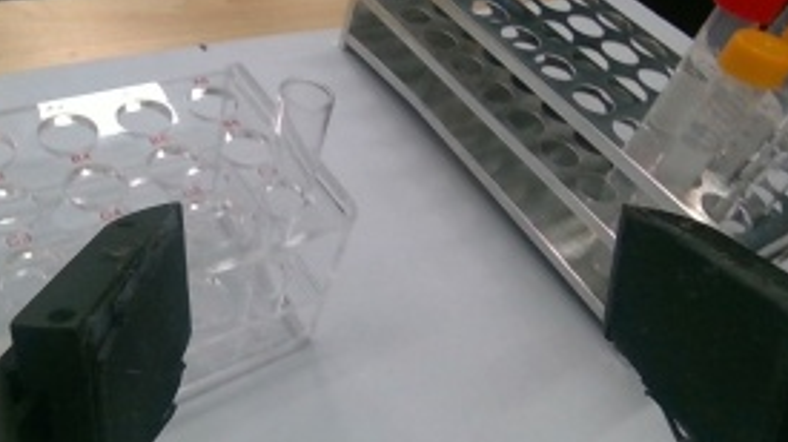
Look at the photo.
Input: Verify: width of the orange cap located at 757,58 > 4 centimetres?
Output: no
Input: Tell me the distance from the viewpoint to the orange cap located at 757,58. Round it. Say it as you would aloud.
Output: twenty centimetres
